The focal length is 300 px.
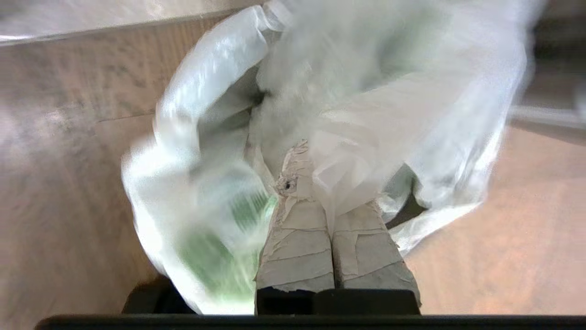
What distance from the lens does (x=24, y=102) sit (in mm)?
461

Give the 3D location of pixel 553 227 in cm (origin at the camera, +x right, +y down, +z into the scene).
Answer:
(52.5, 12.1, 59.2)

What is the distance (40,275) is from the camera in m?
0.571

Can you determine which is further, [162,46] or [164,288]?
[164,288]

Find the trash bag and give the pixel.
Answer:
(347, 151)

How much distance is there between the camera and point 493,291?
645mm

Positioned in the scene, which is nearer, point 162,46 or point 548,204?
point 162,46

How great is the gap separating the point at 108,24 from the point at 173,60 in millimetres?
101

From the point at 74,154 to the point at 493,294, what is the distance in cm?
87.8

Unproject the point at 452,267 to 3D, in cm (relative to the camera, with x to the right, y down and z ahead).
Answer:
(33.2, 21.1, 61.6)

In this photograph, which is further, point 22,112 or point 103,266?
point 103,266

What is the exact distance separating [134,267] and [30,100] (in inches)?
13.31

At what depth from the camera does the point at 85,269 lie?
573 millimetres

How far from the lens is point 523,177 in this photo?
1.793ft

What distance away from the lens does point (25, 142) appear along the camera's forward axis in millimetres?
482

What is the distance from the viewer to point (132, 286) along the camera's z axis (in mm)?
593

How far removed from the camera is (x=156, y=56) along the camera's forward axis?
44.7cm

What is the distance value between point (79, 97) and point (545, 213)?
34.15 inches
